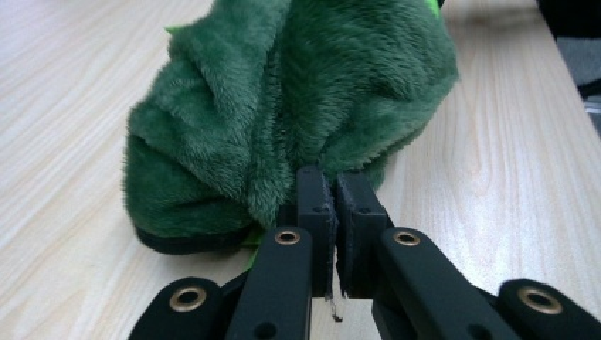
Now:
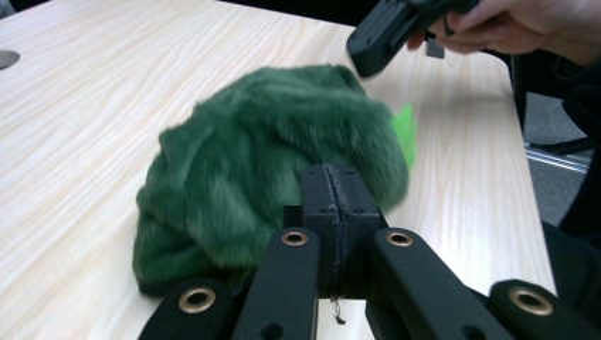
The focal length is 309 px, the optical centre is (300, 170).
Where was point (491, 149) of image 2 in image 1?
[521, 61]
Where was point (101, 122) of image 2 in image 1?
[83, 87]
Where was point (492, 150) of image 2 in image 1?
[523, 63]
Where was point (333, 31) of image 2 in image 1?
out of view
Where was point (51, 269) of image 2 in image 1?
[39, 236]
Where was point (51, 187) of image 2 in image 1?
[34, 155]
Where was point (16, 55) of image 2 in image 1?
out of view
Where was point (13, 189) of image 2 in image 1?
out of view
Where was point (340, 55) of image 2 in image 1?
out of view
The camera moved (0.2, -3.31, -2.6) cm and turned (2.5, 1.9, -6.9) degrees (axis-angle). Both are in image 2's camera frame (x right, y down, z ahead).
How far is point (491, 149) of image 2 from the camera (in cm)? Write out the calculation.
In image 1: (521, 61)
Lens distortion: small
Corrected for the turn = (521, 61) rotated by (-2.5, -1.9, 6.9) degrees = (514, 104)
Shift in y = 104 - 149 = -45 px
Pixels from centre = 104 - 170 = -66 px
Depth = (focal length × move down - pixels from centre × move ahead) / shift = (309 × (-3.31) - (-66) × (-2.6)) / (-45) = (-1022.79 - 171.6) / (-45) = -1194.39 / (-45) = 26.5 cm
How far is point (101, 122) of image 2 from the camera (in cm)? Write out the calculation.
In image 1: (83, 87)
Lens distortion: small
Corrected for the turn = (83, 87) rotated by (-2.5, -1.9, 6.9) degrees = (81, 73)
Shift in y = 73 - 122 = -49 px
Pixels from centre = 73 - 170 = -97 px
Depth = (focal length × move down - pixels from centre × move ahead) / shift = (309 × (-3.31) - (-97) × (-2.6)) / (-49) = (-1022.79 - 252.2) / (-49) = -1274.99 / (-49) = 26.0 cm
